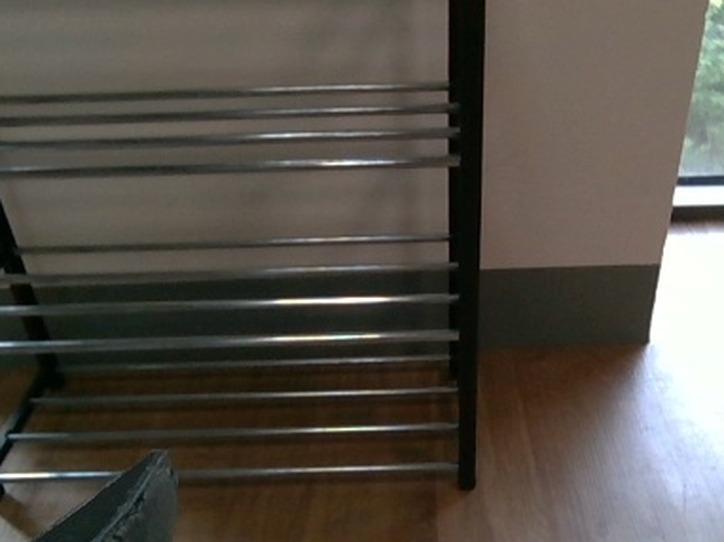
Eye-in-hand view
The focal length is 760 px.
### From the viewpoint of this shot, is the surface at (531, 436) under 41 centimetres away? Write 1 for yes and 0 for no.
0

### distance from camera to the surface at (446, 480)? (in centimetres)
about 76.2 centimetres

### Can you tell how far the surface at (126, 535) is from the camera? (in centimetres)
about 8.4 centimetres

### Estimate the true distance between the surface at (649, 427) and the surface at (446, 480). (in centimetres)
about 24.1 centimetres

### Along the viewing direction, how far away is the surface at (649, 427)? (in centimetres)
about 80.8 centimetres

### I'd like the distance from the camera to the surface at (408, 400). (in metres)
about 0.878 metres

